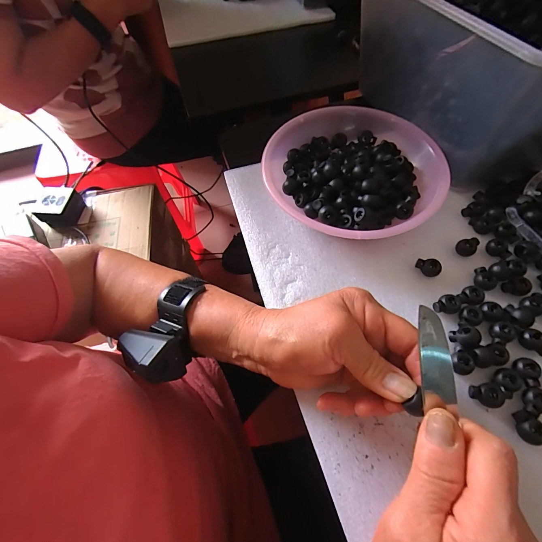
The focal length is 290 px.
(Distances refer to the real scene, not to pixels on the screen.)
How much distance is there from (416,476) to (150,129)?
82.2 centimetres

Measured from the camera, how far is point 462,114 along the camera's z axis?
0.928ft

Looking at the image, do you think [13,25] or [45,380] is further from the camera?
[13,25]

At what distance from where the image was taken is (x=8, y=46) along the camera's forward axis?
1.449 feet

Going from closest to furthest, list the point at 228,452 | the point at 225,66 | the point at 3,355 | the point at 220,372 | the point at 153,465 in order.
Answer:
the point at 3,355, the point at 153,465, the point at 228,452, the point at 220,372, the point at 225,66

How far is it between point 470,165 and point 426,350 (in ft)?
0.788

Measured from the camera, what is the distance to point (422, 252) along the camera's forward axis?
298mm

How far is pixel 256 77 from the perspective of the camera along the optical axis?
66.8 centimetres

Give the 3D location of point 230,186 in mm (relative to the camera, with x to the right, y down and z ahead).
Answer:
(-49, -103, 353)

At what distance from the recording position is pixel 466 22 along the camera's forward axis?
23.9 centimetres

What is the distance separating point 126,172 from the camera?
811 millimetres

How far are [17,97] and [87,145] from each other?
0.218 meters

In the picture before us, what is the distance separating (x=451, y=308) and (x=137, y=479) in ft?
0.915

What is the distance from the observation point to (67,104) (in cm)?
61.9

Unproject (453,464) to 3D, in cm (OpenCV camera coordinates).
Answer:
(9.5, 10.0, 15.1)

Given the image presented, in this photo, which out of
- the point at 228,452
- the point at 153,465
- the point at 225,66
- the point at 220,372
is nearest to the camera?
the point at 153,465

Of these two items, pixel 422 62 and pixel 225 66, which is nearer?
pixel 422 62

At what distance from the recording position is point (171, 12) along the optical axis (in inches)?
23.14

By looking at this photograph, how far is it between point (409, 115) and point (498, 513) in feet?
1.232

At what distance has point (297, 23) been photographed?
1.837 feet

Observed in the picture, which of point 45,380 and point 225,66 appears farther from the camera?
point 225,66

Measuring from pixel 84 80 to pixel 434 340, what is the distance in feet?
2.542

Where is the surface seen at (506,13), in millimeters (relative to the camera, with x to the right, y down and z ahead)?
(228, -249, 281)
